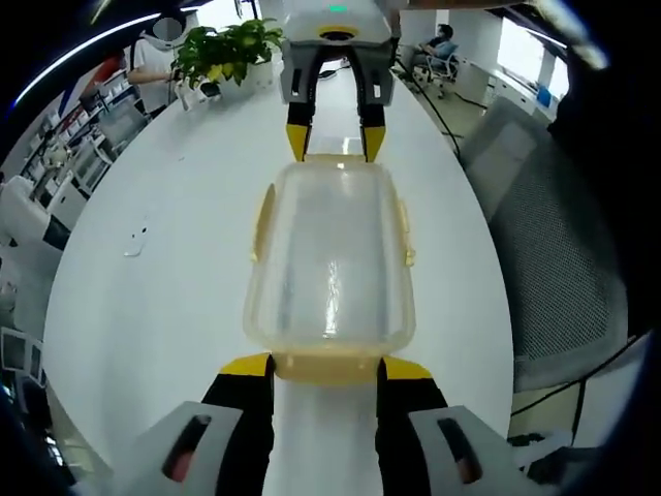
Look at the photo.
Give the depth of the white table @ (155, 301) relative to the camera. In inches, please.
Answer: 9.5 inches.
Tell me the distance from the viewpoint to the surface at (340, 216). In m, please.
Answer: 0.205 meters.
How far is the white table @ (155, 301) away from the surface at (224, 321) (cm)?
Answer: 13.2 centimeters.
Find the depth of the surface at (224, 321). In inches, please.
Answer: 8.9 inches.
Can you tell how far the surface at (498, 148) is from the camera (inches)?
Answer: 10.4 inches.
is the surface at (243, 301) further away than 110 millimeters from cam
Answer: Yes.
